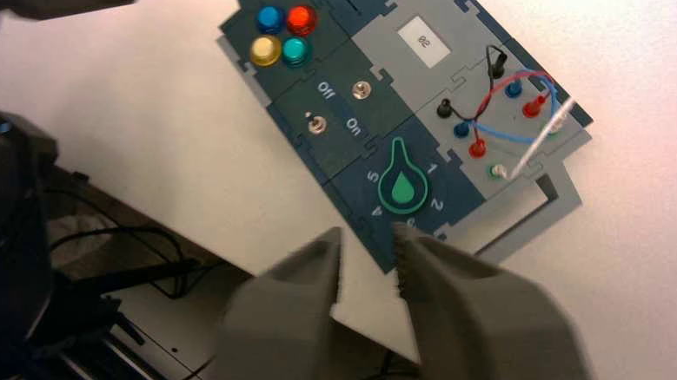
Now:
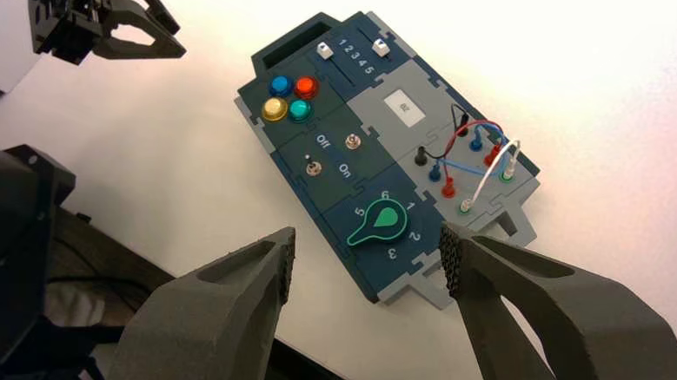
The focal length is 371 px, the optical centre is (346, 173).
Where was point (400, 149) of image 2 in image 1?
[419, 97]
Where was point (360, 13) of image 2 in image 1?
out of view
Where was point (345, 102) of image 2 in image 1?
[350, 38]
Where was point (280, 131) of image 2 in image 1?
[274, 78]
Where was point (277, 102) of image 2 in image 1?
[268, 42]
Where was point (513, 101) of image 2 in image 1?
[560, 17]
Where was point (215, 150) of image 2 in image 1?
[206, 95]
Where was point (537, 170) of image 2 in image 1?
[589, 120]
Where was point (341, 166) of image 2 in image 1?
[350, 121]
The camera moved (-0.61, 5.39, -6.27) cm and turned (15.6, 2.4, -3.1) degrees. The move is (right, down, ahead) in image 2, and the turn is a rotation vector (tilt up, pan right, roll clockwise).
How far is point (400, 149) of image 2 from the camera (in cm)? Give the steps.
Match in image 1: (419, 97)
Lens distortion: small
Corrected for the turn = (419, 97) rotated by (-15.6, -2.4, 3.1) degrees = (403, 203)
Parallax in y = 203 − 149 = 54 px
Pixels from centre = 203 − 173 = 30 px
Depth = (focal length × move down − pixels from centre × move ahead) / parallax = (371 × 5.39 − 30 × (-6.27)) / 54 = (1999.69 − (-188.1)) / 54 = 2187.79 / 54 = 40.5 cm
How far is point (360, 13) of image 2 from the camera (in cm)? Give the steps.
Match in image 1: out of view, so can't triangulate
Depth ≈ 49.0 cm
